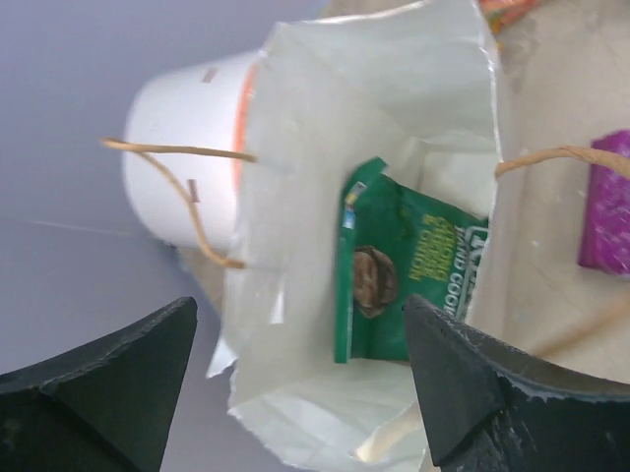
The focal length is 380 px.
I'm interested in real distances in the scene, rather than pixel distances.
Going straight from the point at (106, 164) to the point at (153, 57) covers 7 in.
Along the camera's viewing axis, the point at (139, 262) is 26 in out.
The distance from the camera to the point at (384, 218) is 15 in.
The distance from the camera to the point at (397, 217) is 16 in.
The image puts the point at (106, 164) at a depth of 23 in.
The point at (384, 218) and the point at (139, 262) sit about 19 in from each other.
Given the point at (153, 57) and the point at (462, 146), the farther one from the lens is the point at (153, 57).
